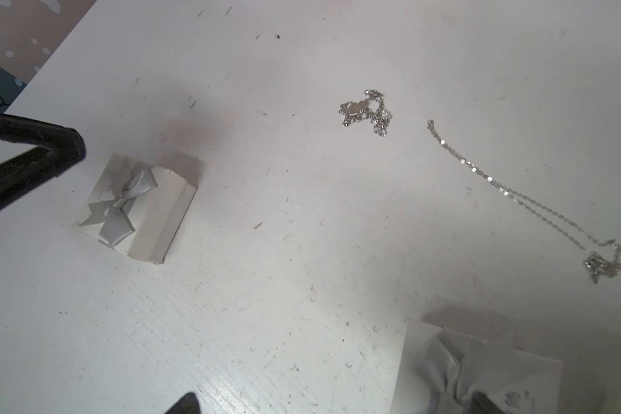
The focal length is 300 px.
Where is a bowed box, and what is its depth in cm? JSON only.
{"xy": [168, 195], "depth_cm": 26.5}
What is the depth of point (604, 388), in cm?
16.4
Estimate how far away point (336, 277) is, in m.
0.22
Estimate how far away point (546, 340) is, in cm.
17.8
